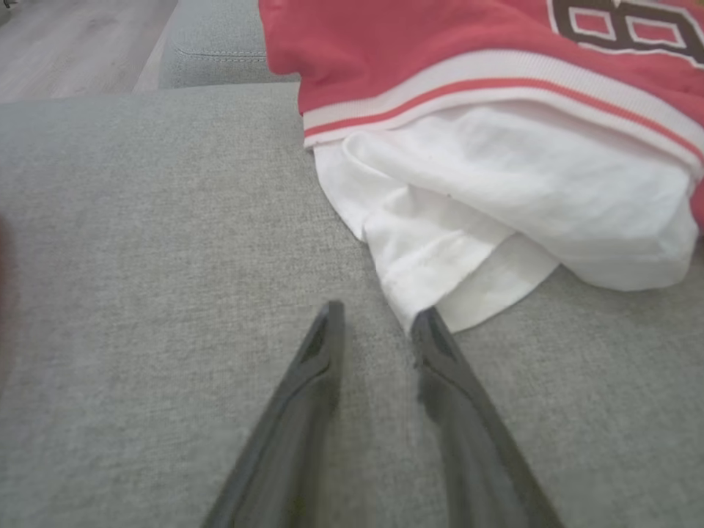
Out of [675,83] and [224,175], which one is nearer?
[675,83]

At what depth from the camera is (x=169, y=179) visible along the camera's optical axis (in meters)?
0.16

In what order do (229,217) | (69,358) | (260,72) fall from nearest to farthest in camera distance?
(69,358), (229,217), (260,72)

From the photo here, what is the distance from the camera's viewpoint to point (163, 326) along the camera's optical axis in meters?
0.11

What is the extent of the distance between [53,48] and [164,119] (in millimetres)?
1616

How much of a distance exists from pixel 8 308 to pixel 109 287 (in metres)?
0.03

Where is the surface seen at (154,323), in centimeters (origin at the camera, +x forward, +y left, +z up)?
(11.0, 5.9, -1.8)

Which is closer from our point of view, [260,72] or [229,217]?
[229,217]

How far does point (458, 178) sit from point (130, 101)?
0.19 metres

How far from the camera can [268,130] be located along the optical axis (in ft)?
0.61

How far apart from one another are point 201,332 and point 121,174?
0.10 metres

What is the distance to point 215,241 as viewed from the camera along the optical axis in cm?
13.4

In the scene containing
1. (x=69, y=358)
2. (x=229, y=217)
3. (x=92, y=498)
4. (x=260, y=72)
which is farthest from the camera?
(x=260, y=72)

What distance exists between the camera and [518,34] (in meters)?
0.11

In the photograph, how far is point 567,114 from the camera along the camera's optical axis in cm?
10.2

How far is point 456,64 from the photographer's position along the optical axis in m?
0.12

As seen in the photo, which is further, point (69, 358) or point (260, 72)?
point (260, 72)

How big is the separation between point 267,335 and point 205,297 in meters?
0.03

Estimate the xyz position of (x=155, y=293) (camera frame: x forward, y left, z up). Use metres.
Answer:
(0.118, 0.063, -0.010)

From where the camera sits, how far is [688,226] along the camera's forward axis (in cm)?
9.1

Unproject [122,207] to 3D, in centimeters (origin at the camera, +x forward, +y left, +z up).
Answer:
(14.6, 9.0, 2.2)

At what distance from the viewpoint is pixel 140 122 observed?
7.45 inches

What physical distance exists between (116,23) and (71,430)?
1.96 metres
